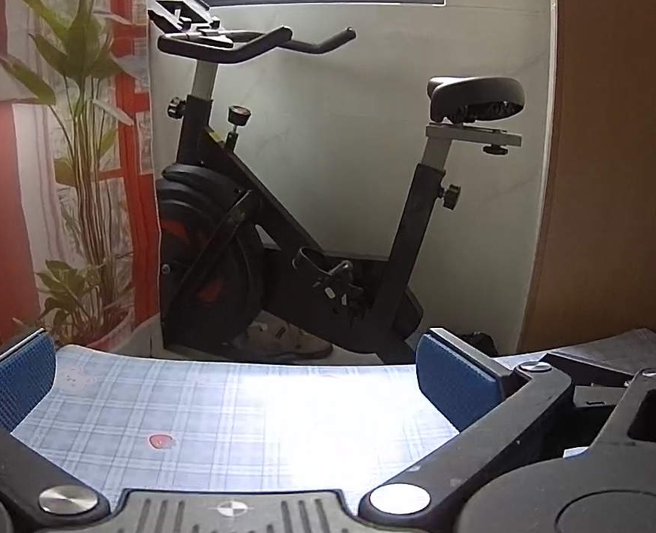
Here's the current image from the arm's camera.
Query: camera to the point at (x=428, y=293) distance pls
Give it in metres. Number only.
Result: 1.566
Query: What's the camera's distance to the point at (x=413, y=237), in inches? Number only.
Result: 47.6
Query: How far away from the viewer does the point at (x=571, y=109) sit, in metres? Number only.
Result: 0.721
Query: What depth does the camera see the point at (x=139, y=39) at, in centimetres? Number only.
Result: 110.9
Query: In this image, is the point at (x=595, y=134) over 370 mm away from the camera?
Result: yep
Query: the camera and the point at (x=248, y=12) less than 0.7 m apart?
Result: nope
